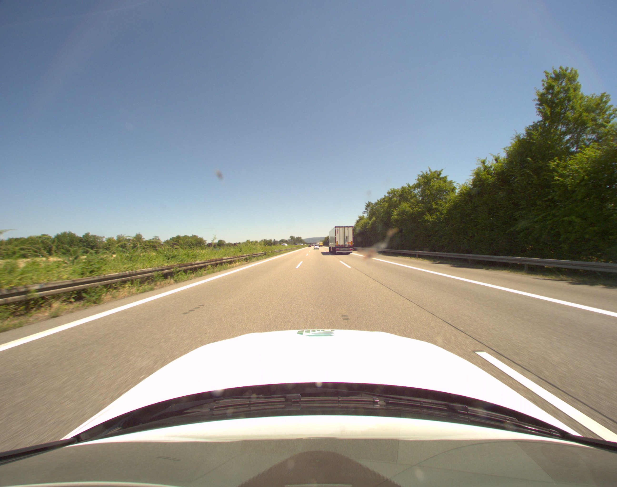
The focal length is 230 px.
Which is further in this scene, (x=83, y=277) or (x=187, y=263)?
(x=187, y=263)

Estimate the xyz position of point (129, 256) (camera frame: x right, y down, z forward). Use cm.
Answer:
(-789, 61, 992)

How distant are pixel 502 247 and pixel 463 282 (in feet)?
29.6

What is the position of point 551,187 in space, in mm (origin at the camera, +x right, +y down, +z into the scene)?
(12798, -2860, 12358)

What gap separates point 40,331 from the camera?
167 inches

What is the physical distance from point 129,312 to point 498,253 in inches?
771

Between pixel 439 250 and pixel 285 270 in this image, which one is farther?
pixel 439 250

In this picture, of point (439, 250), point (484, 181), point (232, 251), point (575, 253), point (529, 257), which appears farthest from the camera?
point (439, 250)

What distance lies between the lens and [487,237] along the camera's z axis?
645 inches

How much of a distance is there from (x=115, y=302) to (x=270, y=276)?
5.77m

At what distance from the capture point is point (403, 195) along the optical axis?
30.6 metres

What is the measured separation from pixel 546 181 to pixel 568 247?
3.67 m

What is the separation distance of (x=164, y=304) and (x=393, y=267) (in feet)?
41.3

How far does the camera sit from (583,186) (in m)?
10.8

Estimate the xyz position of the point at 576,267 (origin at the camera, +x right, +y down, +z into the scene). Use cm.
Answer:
(1023, 96, 895)

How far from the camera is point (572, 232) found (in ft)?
36.8

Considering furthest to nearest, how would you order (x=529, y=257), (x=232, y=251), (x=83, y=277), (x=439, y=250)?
(x=439, y=250)
(x=232, y=251)
(x=529, y=257)
(x=83, y=277)

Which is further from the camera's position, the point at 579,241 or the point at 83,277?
the point at 579,241

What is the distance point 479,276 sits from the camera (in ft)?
33.1

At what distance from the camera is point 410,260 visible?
804 inches

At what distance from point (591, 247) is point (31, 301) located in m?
21.1

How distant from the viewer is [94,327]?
14.4ft

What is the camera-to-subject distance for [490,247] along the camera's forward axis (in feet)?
52.2
